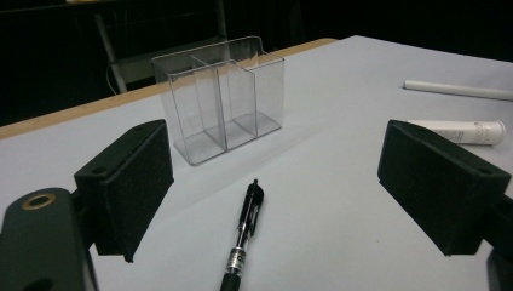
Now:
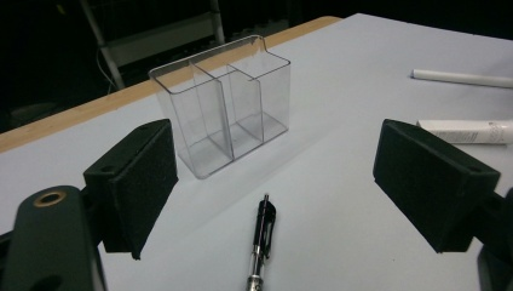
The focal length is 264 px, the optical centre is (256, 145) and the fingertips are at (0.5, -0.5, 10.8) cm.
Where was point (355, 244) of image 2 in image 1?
[340, 226]
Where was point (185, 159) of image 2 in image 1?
[180, 149]
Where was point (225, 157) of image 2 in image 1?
[219, 147]
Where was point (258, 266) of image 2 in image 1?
[242, 240]
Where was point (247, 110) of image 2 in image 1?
[242, 111]
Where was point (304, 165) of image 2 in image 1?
[295, 157]
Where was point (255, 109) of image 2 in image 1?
[250, 109]
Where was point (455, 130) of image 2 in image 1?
[442, 129]
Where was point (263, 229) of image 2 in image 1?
[250, 209]
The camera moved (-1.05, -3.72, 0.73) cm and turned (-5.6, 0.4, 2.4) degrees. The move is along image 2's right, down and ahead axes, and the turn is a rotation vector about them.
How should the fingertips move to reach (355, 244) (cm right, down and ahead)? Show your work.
In image 1: (340, 226)
Lens distortion: small
With the camera's turn undone = (340, 226) rotated by (5.6, -0.4, -2.4) degrees = (339, 195)
Disparity in y = 195 - 244 = -49 px
Pixels from centre = 195 - 145 = 50 px
Depth = (focal length * move down - pixels from centre * move ahead) / disparity = (264 * (-3.72) - 50 * 0.73) / (-49) = (-982.08 - 36.5) / (-49) = -1018.58 / (-49) = 20.8 cm
Right of the camera = (x - centre x) * depth / focal length = (355 - 256) * 20.8 / 264 = 7.8 cm
Down from the camera = (y - centre y) * depth / focal length = (244 - 145) * 20.8 / 264 = 7.8 cm
From the fingertips = (right, down, depth) - fingertips = (7.8, 7.8, 20.8) - (0.5, -0.5, 10.8) = (7.3, 8.3, 10.0) cm
Between the fingers? no
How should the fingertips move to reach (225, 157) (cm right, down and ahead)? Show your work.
In image 1: (219, 147)
Lens distortion: small
With the camera's turn undone = (219, 147) rotated by (5.6, -0.4, -2.4) degrees = (217, 123)
Disparity in y = 123 - 157 = -34 px
Pixels from centre = 123 - 145 = -22 px
Depth = (focal length * move down - pixels from centre * move ahead) / disparity = (264 * (-3.72) - (-22) * 0.73) / (-34) = (-982.08 - (-16.06)) / (-34) = -966.02 / (-34) = 28.4 cm
Right of the camera = (x - centre x) * depth / focal length = (225 - 256) * 28.4 / 264 = -3.3 cm
Down from the camera = (y - centre y) * depth / focal length = (157 - 145) * 28.4 / 264 = 1.3 cm
From the fingertips = (right, down, depth) - fingertips = (-3.3, 1.3, 28.4) - (0.5, -0.5, 10.8) = (-3.8, 1.8, 17.6) cm
Between the fingers? no
